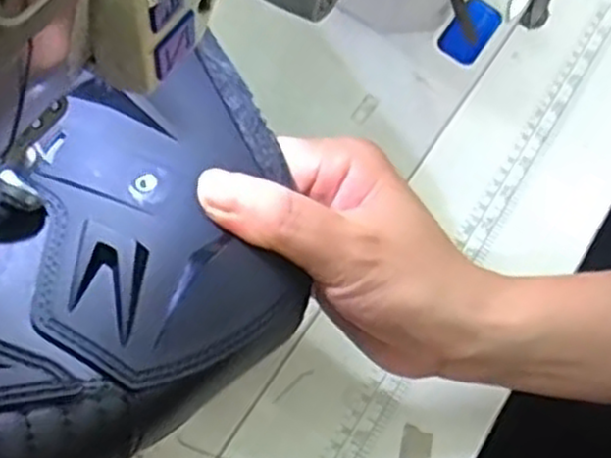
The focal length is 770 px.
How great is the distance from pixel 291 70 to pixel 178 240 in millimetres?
269

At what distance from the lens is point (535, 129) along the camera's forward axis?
0.483m

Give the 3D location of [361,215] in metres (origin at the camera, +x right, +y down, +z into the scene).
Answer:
(0.020, -0.005, 0.268)

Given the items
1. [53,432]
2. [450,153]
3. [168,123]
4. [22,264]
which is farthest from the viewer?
[450,153]

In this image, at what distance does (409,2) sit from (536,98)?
4.12 inches

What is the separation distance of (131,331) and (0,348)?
0.035 meters

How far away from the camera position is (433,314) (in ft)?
0.873

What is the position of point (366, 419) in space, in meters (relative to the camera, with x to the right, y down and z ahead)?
(0.033, 0.102, 0.408)

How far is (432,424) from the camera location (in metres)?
0.405

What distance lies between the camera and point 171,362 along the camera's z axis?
23.5 centimetres

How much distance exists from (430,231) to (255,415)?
178 mm

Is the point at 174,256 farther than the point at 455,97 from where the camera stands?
No

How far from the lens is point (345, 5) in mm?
495

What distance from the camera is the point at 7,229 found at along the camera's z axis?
238mm

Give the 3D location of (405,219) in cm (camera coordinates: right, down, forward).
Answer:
(3.7, -0.3, 27.4)

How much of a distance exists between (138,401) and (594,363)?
0.190 meters

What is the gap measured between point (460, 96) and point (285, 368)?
210 millimetres

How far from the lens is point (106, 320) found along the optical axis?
9.19 inches

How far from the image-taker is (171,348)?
9.33 inches

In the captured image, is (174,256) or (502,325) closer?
(174,256)

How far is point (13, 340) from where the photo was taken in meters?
0.221

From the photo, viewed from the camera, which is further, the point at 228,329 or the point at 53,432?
the point at 228,329

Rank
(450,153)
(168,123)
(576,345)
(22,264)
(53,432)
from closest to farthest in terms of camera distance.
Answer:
(53,432) < (22,264) < (168,123) < (576,345) < (450,153)
